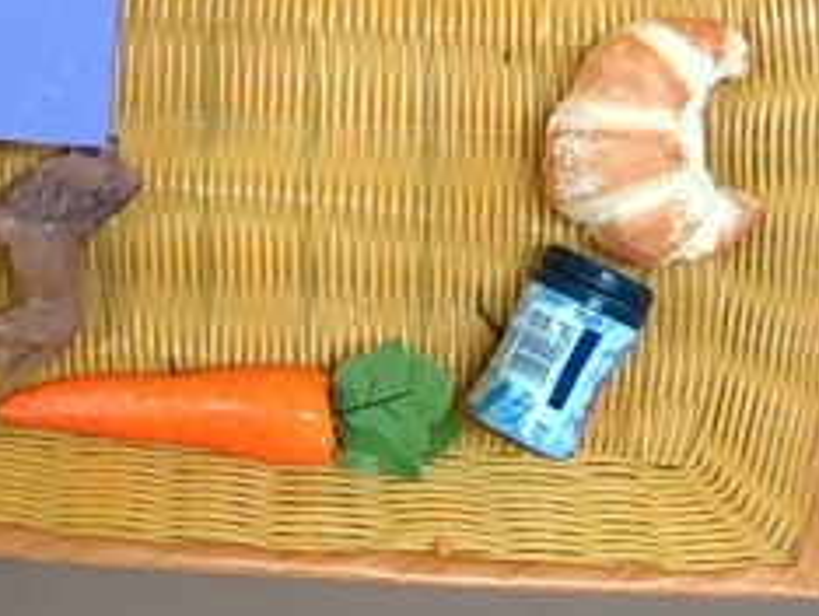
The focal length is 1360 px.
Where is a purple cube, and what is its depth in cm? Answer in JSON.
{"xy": [33, 57], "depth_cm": 49.5}
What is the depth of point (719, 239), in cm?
53.2
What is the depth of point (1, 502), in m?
0.545
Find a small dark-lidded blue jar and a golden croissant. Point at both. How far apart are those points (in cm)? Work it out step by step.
Small dark-lidded blue jar: pixel (558, 358), depth: about 53.0 cm
Golden croissant: pixel (645, 141), depth: about 51.4 cm
Difference in the image plane: about 8.8 cm
Depth difference = 53.0 - 51.4 = 1.6 cm
Straight-line distance = sqrt(difference in the image plane^2 + depth difference^2) = sqrt(8.8^2 + 1.6^2) = 8.9 cm
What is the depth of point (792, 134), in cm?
53.0
